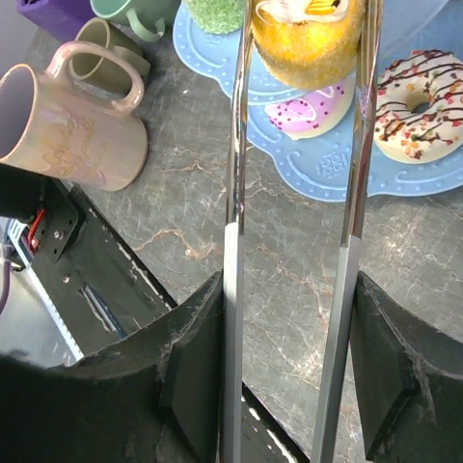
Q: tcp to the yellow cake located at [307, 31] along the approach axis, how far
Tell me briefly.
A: Looks like 2.4 inches.
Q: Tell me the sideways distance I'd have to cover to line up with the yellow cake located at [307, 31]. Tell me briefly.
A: 0.2 inches to the right, roughly.
